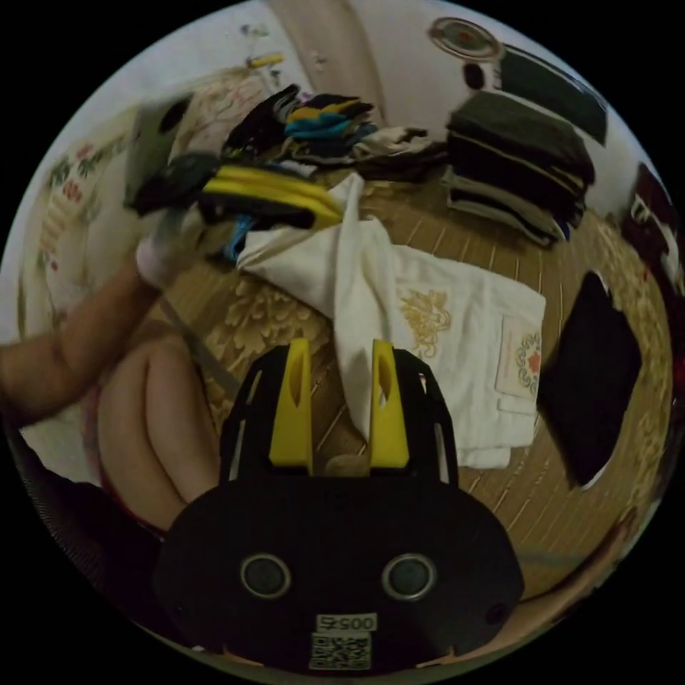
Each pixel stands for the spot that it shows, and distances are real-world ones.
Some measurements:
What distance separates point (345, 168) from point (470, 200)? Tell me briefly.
roughly 463 millimetres

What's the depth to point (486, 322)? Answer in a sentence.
It's about 259 millimetres away.

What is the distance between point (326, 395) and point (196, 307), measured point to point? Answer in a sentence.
My estimate is 483 millimetres.

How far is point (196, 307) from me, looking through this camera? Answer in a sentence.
The camera is 502 millimetres from point (196, 307).

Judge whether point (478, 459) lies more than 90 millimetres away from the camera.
yep

